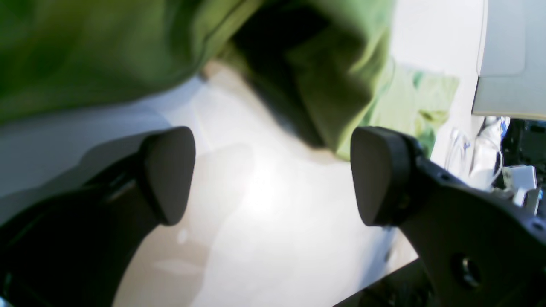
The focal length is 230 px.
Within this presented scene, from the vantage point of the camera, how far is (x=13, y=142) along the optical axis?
3.27 inches

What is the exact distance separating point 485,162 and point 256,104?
99.5cm

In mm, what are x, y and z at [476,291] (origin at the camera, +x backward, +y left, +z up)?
(-54, -47, -32)

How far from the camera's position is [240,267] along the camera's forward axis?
16.2 cm

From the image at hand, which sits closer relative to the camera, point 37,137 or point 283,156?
point 37,137

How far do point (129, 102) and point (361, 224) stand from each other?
0.264 meters

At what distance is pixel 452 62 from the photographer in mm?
443

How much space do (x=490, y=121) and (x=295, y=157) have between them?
93.0cm

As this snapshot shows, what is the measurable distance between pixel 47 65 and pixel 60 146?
1.21 inches

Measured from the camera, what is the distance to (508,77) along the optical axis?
0.587 meters

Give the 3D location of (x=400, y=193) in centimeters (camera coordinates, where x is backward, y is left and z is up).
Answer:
(-7.3, -3.9, -1.2)

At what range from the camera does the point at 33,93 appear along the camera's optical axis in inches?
3.29

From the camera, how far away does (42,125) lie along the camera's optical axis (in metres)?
0.087

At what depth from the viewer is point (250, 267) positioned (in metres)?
0.168

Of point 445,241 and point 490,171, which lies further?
point 490,171

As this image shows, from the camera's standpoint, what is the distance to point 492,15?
614 mm

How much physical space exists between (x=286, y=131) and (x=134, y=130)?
0.098 meters

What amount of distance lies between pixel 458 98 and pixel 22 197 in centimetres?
68.7

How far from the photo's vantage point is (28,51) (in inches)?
3.11

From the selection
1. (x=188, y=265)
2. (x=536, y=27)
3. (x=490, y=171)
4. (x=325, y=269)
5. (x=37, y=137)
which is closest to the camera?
(x=37, y=137)

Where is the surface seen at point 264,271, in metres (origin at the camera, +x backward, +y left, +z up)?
(-0.178, 0.010, -0.089)

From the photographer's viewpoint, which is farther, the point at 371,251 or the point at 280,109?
the point at 371,251

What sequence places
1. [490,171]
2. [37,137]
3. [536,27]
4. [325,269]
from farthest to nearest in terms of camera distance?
[490,171]
[536,27]
[325,269]
[37,137]
